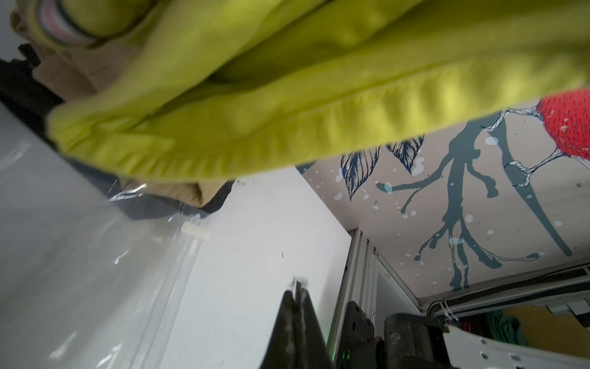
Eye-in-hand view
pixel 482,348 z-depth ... 23 centimeters
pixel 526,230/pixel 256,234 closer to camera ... pixel 256,234
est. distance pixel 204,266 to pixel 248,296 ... 7 centimeters
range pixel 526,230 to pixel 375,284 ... 33 centimeters
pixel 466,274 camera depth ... 53 centimeters
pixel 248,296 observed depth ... 28 centimeters
